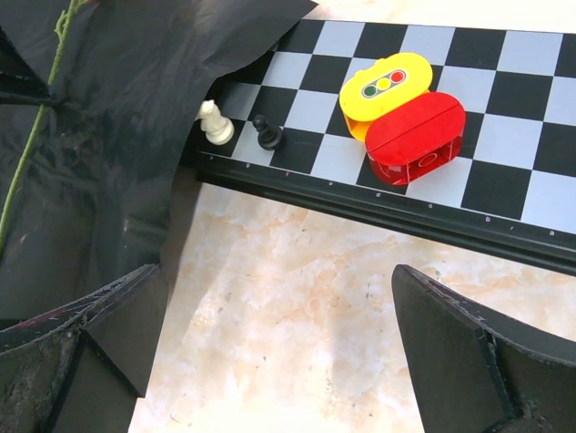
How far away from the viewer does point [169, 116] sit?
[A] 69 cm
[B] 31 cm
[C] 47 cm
B
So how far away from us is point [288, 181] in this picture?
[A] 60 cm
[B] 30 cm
B
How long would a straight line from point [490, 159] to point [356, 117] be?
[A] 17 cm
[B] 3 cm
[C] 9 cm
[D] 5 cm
C
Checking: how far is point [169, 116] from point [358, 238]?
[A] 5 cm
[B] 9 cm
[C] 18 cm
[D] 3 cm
C
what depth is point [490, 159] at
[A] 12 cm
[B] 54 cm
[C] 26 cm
C
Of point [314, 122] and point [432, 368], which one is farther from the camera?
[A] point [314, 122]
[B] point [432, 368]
A
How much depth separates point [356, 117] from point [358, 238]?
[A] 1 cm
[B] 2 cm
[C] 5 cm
C
